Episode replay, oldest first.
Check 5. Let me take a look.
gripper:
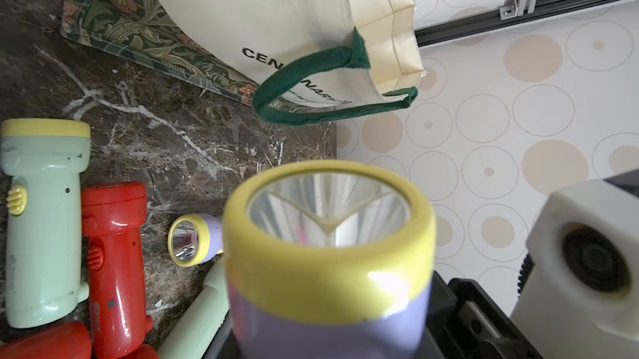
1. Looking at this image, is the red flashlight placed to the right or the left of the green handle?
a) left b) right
a
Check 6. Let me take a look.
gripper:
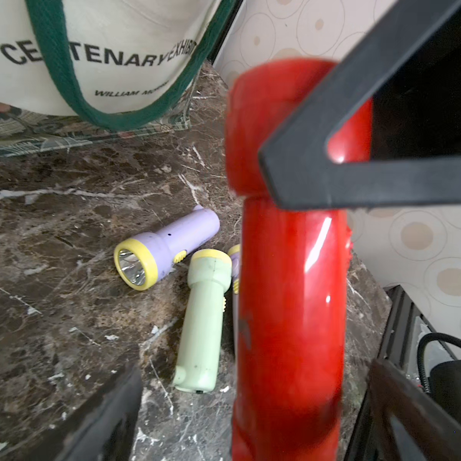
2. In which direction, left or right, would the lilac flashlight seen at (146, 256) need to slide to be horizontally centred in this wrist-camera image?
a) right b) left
a
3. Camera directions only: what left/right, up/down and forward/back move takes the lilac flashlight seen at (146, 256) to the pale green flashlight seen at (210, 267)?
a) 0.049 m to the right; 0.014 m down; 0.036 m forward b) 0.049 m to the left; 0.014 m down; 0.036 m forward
a
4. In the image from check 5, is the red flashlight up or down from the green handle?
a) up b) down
b
